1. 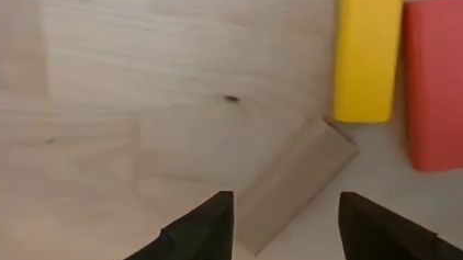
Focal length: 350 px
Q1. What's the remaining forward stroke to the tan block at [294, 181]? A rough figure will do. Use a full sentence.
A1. The remaining forward travel before the fingers are even with the tan block at [294, 181] is 6 centimetres.

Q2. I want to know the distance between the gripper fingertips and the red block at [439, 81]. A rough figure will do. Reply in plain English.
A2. Straight-line range from the fingertips to the red block at [439, 81]: 9 centimetres.

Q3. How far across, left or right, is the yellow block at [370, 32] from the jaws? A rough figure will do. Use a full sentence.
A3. The arm's lateral step to align the jaws with the yellow block at [370, 32] is 3 centimetres to the right.

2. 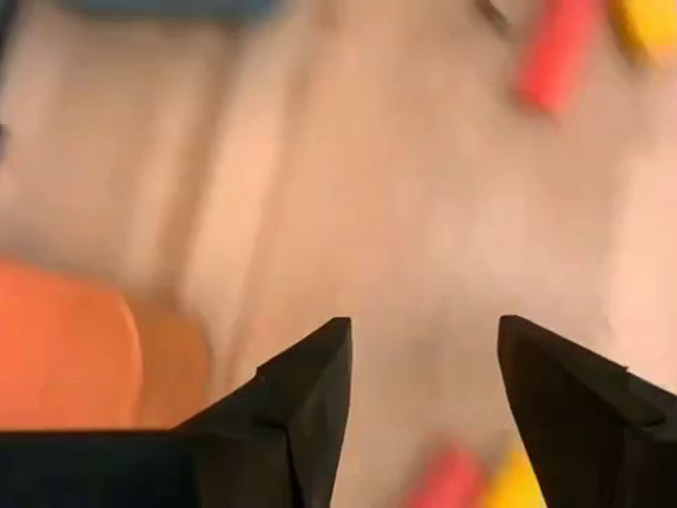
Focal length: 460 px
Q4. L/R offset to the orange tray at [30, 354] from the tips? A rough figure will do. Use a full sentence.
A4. Taken left-right from the claw, the orange tray at [30, 354] is located 20 centimetres to the left.

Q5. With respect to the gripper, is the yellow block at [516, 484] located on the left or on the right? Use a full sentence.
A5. To reach the yellow block at [516, 484], the hand has to go right.

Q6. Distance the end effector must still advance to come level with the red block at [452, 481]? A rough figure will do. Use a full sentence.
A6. Measured along the approach axis, the fingertips are short of the red block at [452, 481] by 7 centimetres.

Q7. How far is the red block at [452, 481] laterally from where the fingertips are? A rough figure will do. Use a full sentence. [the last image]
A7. The horizontal offset in the image from the tool tip to the red block at [452, 481] is 2 centimetres to the right.

